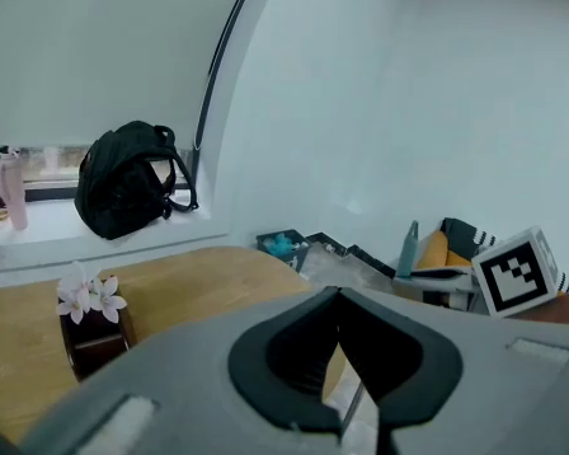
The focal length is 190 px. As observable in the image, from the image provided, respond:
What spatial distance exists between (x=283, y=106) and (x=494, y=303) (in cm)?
94.0

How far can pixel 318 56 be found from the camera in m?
0.704

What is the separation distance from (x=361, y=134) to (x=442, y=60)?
82.1 cm

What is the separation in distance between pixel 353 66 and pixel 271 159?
2.532 feet

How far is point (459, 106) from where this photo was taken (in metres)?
0.730

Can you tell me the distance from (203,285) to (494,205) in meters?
1.493

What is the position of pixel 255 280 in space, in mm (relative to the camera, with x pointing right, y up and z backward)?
(-80, -145, -543)

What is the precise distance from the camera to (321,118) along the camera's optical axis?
0.954 m

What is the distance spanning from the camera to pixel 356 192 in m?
1.414

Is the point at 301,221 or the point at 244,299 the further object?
the point at 301,221

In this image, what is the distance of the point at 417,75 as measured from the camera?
85.5 centimetres

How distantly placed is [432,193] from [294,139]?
0.962 metres

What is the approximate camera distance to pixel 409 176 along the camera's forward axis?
42.91 inches

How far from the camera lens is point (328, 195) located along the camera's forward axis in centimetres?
138.3

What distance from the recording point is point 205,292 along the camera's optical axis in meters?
0.469

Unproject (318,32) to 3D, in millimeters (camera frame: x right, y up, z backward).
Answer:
(101, 904, -620)

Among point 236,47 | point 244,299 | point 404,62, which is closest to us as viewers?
point 244,299

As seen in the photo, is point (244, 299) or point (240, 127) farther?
point (240, 127)

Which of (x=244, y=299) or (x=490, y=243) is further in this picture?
(x=490, y=243)

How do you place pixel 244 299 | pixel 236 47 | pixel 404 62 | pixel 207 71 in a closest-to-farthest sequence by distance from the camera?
pixel 244 299, pixel 236 47, pixel 207 71, pixel 404 62

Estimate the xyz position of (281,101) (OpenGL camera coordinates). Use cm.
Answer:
(-3.8, 55.6, -75.4)

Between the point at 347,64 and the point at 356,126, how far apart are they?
0.447m

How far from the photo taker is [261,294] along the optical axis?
502 mm
